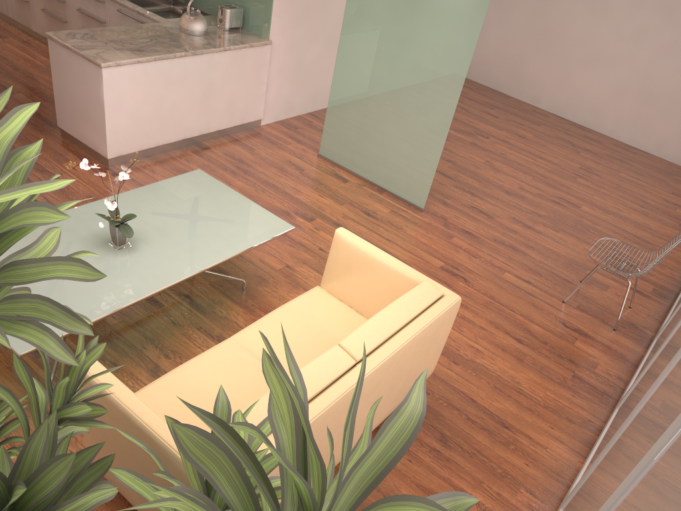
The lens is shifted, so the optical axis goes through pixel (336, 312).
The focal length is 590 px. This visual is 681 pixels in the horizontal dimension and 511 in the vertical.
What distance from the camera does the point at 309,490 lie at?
2.68 feet

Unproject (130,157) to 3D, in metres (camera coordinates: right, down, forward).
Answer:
(-1.84, -1.39, 5.25)

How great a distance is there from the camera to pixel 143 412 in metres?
2.21

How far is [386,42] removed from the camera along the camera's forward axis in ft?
16.8

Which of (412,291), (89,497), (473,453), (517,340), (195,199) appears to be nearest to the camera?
(89,497)

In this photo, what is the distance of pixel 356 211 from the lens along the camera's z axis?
5.36 meters

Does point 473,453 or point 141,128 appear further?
point 141,128

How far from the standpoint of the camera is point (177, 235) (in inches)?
140

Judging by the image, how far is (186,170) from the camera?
5344 millimetres

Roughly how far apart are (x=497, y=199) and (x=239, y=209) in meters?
3.23

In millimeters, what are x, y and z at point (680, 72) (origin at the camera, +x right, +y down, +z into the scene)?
(4465, -3119, 7621)

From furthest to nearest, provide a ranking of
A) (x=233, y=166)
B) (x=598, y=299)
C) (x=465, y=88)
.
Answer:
(x=465, y=88)
(x=233, y=166)
(x=598, y=299)

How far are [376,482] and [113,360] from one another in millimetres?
2840

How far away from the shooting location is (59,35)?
15.9 ft

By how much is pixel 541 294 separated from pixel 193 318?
9.31 ft

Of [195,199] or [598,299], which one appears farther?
[598,299]

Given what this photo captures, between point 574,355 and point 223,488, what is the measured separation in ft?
12.5

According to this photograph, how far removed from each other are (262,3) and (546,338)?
13.6ft

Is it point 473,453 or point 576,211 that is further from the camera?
point 576,211

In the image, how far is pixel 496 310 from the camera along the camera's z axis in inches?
180

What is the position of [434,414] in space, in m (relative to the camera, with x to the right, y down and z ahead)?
(0.60, 0.62, 3.59)

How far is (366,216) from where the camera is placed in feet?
17.4

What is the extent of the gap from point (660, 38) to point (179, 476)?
835cm
